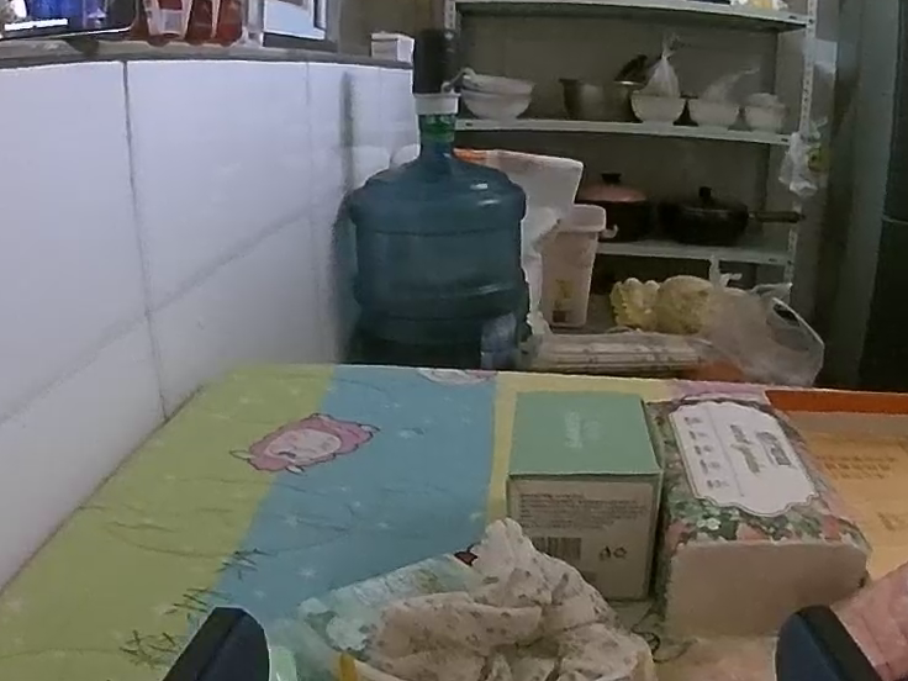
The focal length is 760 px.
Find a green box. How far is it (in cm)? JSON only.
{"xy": [584, 475], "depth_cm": 31.6}
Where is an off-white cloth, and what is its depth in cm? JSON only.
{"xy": [529, 631], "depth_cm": 27.0}
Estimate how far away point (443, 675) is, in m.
0.256
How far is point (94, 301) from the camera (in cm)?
43.7
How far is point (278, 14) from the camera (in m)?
0.978
